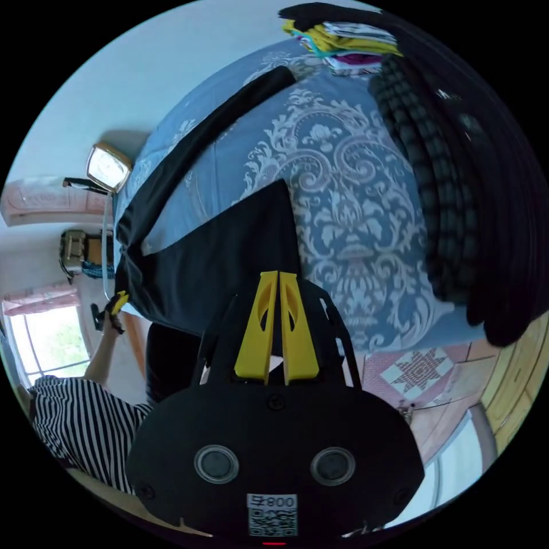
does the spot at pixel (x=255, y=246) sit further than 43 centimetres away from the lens no
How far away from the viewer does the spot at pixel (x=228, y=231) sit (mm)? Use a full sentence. The spot at pixel (x=228, y=231) lies at roughly 267 millimetres from the camera.
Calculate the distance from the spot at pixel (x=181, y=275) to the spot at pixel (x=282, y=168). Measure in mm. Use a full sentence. The distance of the spot at pixel (x=181, y=275) from the spot at pixel (x=282, y=168) is about 310 millimetres.
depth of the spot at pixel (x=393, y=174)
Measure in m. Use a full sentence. The camera is separated from the spot at pixel (x=393, y=174) by 0.150 metres.
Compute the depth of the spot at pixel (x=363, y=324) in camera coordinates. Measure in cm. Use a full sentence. The spot at pixel (x=363, y=324) appears at a camera distance of 18.0 centimetres.
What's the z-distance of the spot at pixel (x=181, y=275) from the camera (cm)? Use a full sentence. The spot at pixel (x=181, y=275) sits 34.3 centimetres from the camera.
